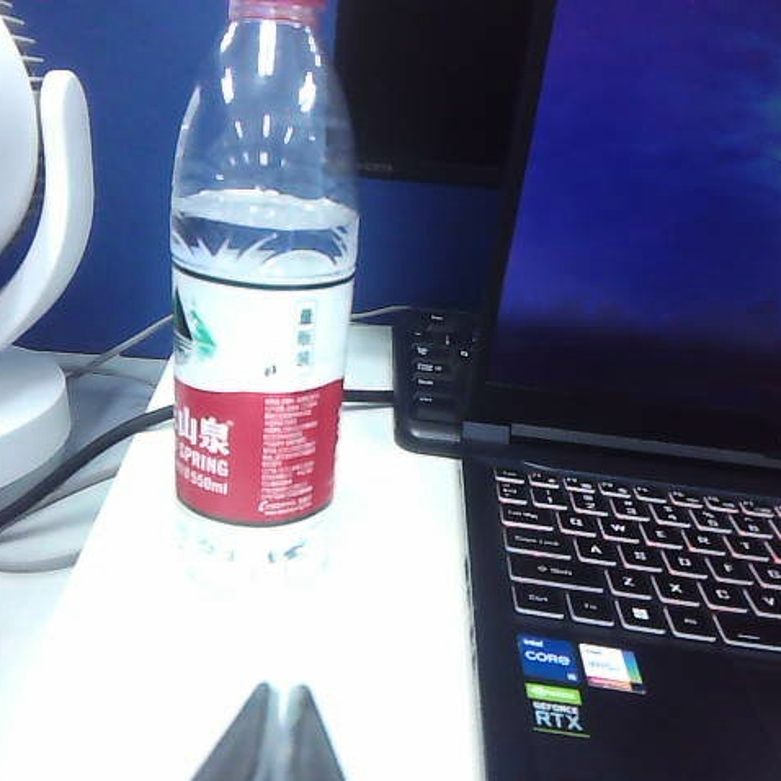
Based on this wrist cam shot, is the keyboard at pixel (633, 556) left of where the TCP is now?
No

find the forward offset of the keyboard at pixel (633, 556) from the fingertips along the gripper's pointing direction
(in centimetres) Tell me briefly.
About 17.5 centimeters along the axis.

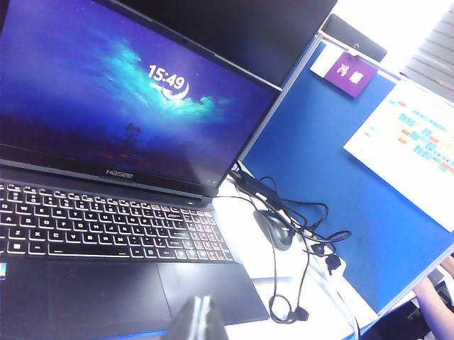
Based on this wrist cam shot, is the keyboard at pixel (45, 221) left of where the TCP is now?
Yes

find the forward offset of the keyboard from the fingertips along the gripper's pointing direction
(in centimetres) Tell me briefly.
About 22.6 centimeters along the axis.

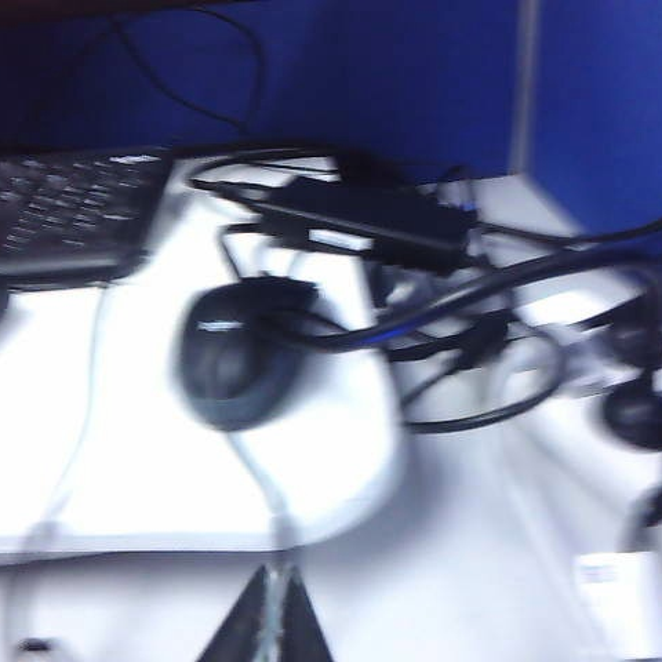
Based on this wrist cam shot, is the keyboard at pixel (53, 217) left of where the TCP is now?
Yes

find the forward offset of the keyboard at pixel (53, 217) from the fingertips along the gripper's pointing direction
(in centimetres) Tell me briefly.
About 32.7 centimeters along the axis.

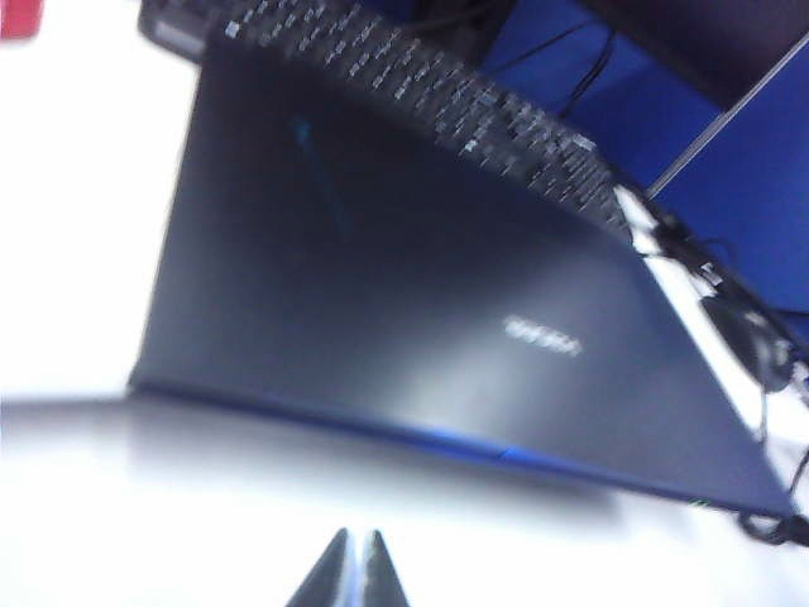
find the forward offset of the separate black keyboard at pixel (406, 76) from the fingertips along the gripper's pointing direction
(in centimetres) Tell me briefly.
About 41.2 centimeters along the axis.

